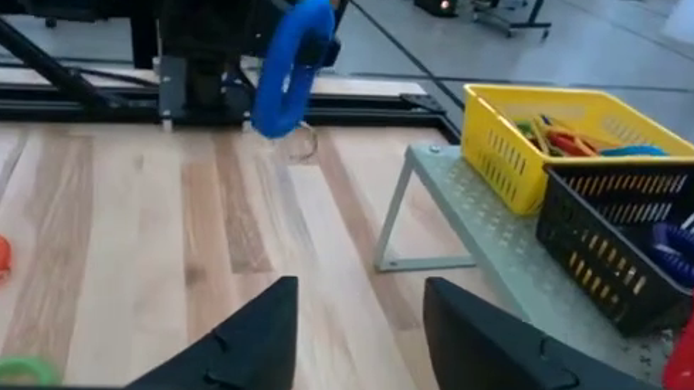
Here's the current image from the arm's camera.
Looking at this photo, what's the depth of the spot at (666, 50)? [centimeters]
539 cm or so.
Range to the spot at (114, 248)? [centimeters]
Its depth is about 42 cm.
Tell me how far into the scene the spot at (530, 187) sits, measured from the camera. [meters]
I'd say 0.32 m.
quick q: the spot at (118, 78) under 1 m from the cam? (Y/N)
Y.
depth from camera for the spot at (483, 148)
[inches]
The spot at (483, 148) sits about 15 in away.
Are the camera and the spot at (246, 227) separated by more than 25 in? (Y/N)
N.
